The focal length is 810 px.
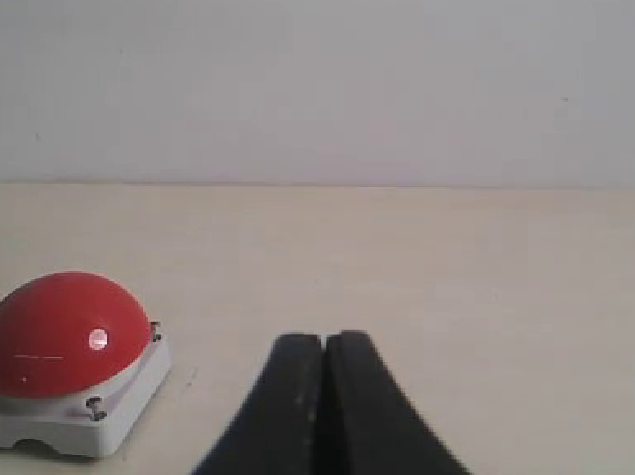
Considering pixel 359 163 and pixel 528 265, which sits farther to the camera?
pixel 359 163

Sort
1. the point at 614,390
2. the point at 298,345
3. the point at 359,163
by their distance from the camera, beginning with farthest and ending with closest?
the point at 359,163 > the point at 614,390 > the point at 298,345

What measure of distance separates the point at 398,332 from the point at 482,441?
0.10 m

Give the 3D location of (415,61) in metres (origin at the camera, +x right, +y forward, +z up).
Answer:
(0.077, 0.631, 0.139)

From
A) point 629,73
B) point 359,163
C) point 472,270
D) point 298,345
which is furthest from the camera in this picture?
point 359,163

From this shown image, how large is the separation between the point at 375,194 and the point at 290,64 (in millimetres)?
129

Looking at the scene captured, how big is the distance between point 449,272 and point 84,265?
263 millimetres

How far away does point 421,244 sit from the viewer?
0.60 m

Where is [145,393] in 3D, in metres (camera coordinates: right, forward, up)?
(-0.091, 0.440, -0.082)

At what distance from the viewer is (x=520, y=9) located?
0.60 metres

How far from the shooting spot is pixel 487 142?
2.165 feet

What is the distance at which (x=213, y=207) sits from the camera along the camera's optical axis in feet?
2.20

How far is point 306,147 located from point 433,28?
0.482 feet

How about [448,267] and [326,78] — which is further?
[326,78]

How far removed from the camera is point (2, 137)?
2.366 ft

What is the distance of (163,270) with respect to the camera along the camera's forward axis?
58.4cm

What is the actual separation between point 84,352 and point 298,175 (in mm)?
326

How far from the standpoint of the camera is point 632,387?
1.469 feet

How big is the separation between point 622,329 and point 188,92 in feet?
1.26

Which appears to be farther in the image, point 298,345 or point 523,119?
point 523,119

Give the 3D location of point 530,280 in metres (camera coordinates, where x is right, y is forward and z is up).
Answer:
(0.142, 0.547, -0.028)

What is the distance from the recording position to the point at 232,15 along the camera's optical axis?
2.073 feet

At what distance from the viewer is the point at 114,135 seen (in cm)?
70.5
